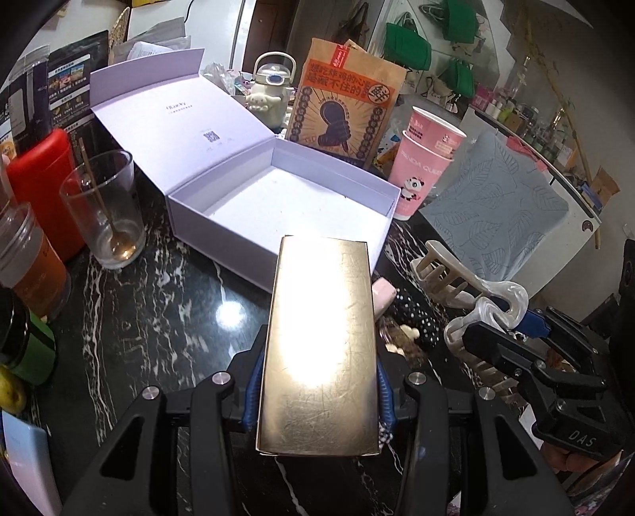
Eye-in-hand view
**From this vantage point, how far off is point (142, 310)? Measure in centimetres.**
Estimated at 19.1 centimetres.

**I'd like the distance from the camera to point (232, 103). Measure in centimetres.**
I'd say 32.1 centimetres.

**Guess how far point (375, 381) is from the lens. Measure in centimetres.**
Point (375, 381) sits about 8.3 centimetres away.

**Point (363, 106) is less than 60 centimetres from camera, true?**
yes

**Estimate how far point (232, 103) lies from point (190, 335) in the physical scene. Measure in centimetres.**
About 36.2 centimetres.

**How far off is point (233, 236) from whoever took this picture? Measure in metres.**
About 0.207 metres from the camera.

